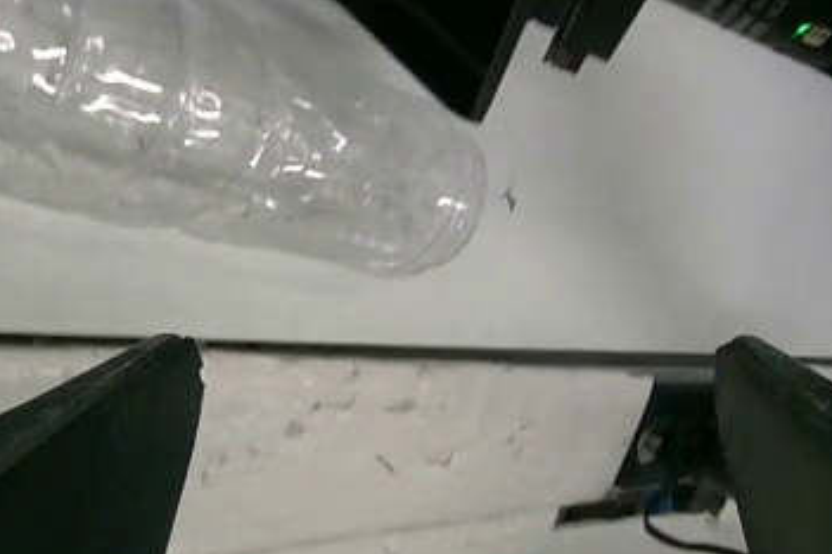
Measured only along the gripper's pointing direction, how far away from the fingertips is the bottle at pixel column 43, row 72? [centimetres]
~10.6 centimetres.
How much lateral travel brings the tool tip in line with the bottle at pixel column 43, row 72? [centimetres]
11.3 centimetres left.
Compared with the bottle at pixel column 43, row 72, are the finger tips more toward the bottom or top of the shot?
Bottom.
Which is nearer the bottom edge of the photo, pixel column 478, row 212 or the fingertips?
The fingertips.
